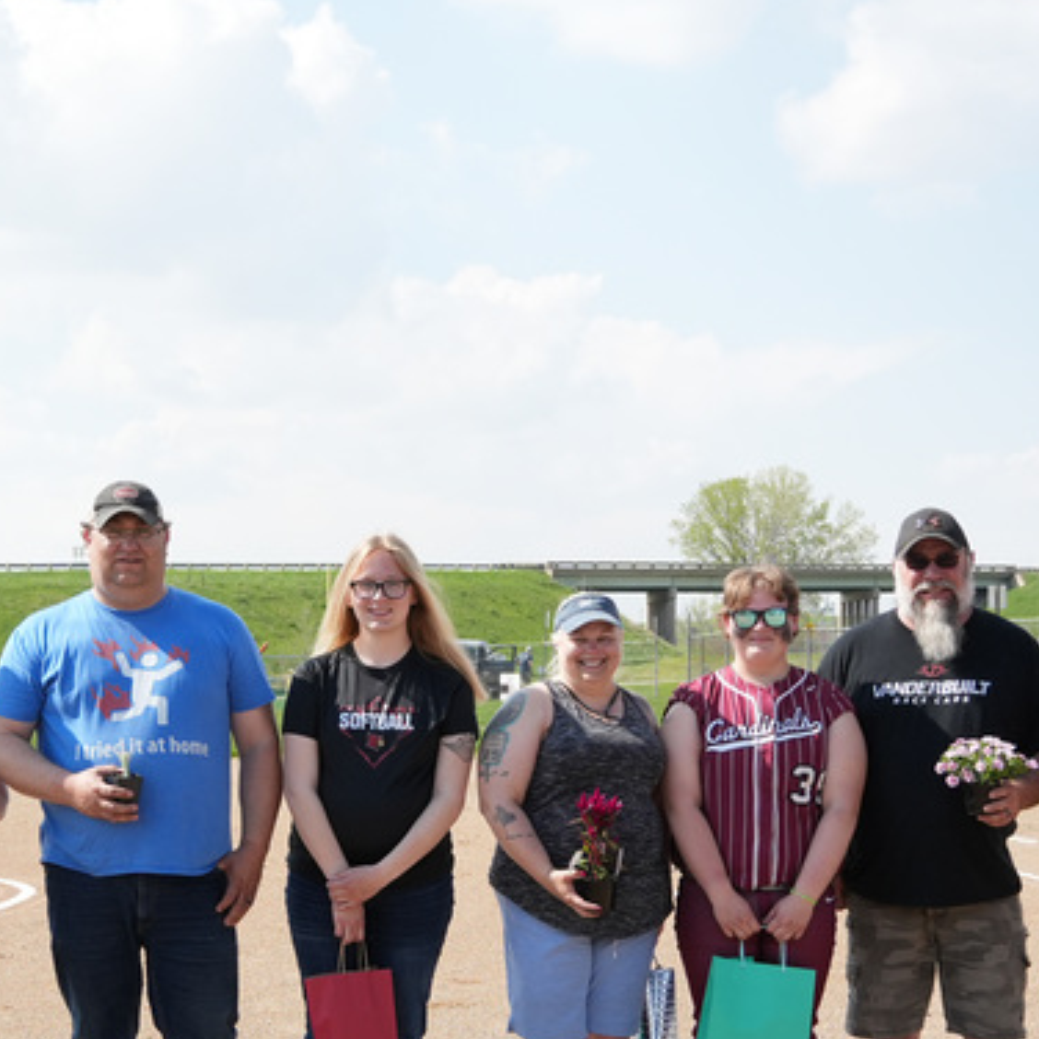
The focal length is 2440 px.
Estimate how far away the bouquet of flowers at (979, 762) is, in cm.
595.0
